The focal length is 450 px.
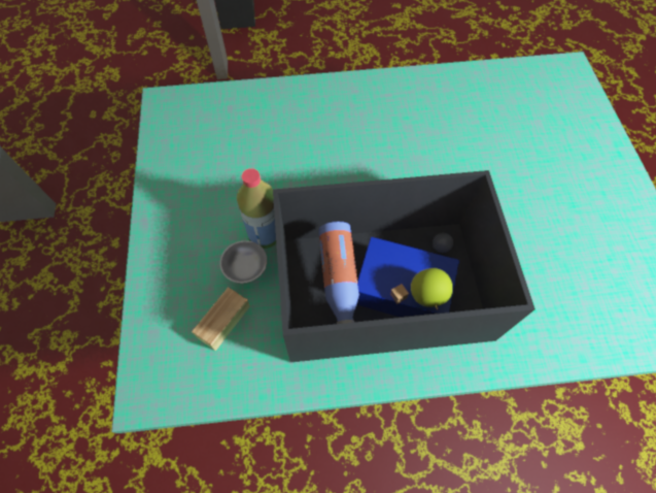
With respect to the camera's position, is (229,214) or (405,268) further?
(229,214)

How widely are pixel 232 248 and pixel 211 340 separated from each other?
0.194 m

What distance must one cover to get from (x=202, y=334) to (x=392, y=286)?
0.350 m

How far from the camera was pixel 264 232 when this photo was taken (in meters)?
0.851

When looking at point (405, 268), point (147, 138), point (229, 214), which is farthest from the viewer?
point (147, 138)

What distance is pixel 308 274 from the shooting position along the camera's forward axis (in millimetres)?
877

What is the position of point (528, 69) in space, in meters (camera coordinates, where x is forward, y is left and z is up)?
(1.154, -0.507, 0.445)

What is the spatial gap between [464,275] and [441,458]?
3.116ft

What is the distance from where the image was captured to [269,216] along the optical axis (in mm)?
814

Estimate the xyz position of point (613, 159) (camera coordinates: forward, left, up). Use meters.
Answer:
(1.022, -0.641, 0.194)

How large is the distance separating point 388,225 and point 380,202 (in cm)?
9.1

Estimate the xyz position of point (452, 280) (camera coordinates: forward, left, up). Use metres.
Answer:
(0.802, -0.223, -0.061)

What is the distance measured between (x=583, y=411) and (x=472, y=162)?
3.792ft

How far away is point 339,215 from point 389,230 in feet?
0.436

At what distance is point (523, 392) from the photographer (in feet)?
5.384

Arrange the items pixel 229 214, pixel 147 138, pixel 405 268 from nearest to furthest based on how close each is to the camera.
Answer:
pixel 405 268, pixel 229 214, pixel 147 138

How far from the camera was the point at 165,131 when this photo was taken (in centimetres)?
105.0

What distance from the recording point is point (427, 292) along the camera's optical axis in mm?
726

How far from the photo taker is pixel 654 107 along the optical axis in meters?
2.311

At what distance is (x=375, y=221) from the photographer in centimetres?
88.7

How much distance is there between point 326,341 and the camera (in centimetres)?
70.3
